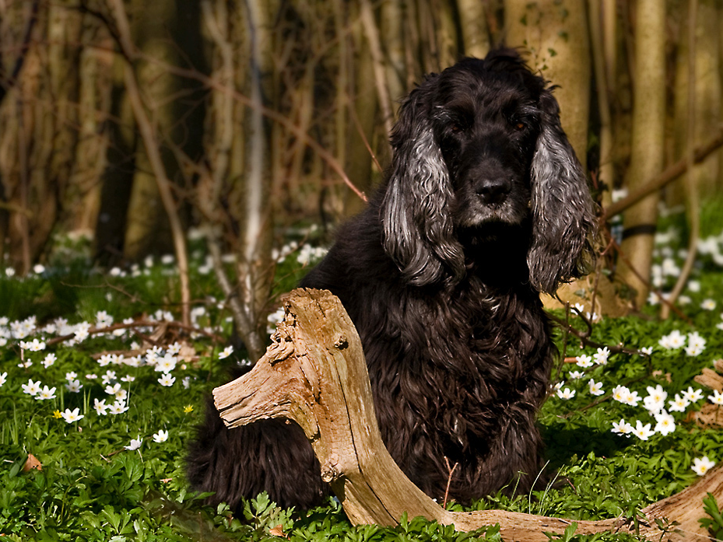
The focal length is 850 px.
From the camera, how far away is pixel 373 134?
771 centimetres

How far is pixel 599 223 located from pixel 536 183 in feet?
4.44

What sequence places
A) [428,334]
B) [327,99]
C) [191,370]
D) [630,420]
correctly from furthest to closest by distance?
[327,99]
[191,370]
[630,420]
[428,334]

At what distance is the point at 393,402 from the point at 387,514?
0.65 metres

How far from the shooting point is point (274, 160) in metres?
11.4

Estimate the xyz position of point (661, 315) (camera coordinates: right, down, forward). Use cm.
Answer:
(228, 34, 650)

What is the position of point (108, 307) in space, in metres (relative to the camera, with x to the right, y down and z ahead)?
(-1.87, 0.27, 6.31)

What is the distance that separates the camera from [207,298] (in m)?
6.09

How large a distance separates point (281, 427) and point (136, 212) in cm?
767

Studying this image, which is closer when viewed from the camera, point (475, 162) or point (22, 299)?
point (475, 162)

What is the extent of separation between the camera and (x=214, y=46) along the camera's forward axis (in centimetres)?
1257

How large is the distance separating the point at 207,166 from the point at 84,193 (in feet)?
6.04

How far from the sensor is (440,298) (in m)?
3.50

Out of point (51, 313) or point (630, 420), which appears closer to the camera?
point (630, 420)

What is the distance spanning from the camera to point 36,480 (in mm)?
3180

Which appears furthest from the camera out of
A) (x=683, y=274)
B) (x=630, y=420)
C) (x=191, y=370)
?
(x=683, y=274)

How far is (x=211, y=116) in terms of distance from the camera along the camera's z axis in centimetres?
1238

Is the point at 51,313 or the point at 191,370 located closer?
the point at 191,370

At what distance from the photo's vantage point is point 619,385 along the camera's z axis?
4.49 metres

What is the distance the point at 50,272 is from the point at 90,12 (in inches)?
105

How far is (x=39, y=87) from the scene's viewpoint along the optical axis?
35.8ft

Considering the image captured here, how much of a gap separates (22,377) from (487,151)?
9.50 ft

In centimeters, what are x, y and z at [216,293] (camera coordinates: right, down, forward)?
(-115, 18, 677)
